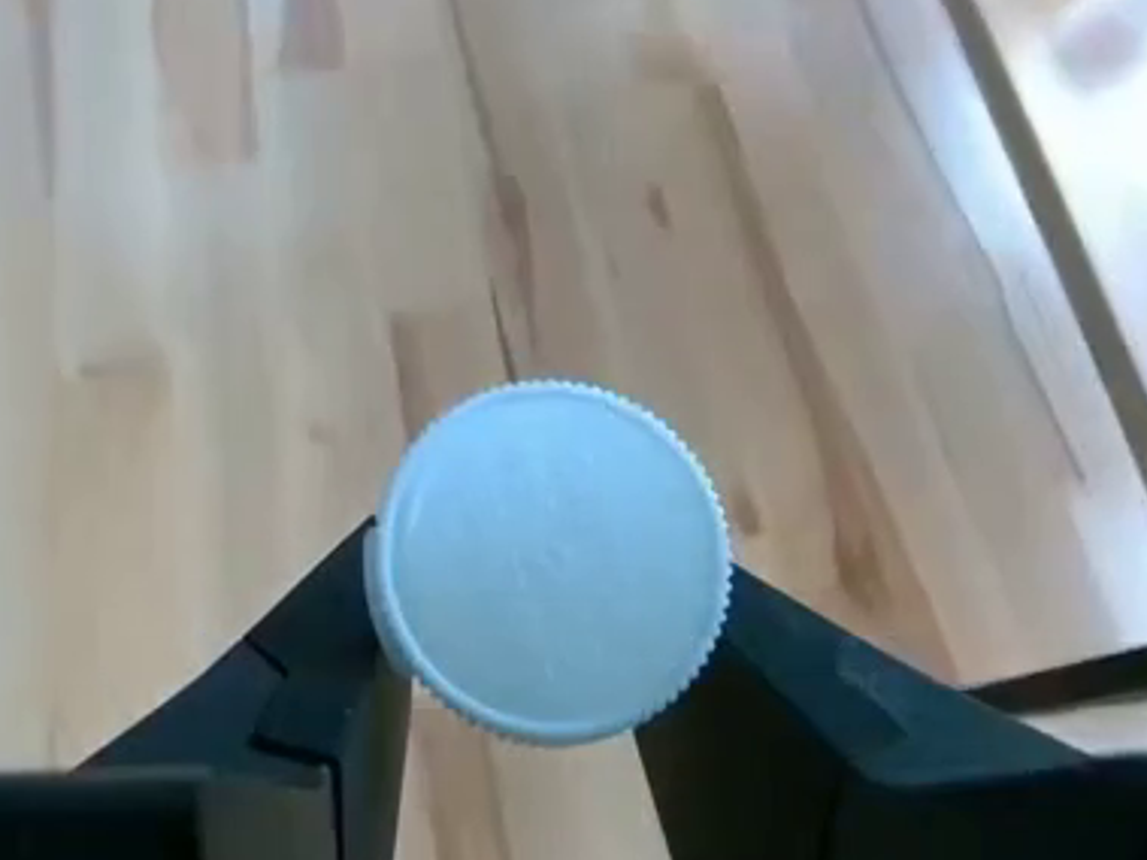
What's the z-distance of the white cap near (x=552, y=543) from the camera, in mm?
approx. 71 mm

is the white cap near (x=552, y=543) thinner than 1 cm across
no

